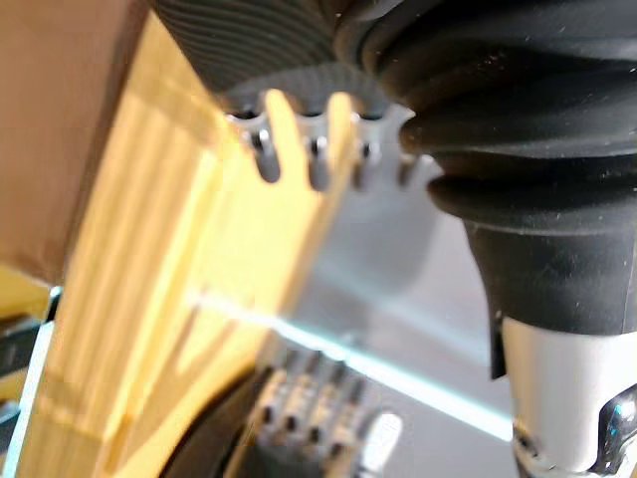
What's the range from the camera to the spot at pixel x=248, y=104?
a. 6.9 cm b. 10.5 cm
b. 10.5 cm
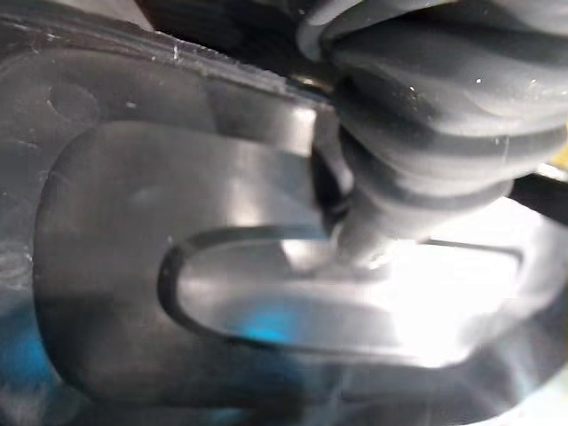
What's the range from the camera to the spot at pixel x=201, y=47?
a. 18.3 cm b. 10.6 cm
b. 10.6 cm
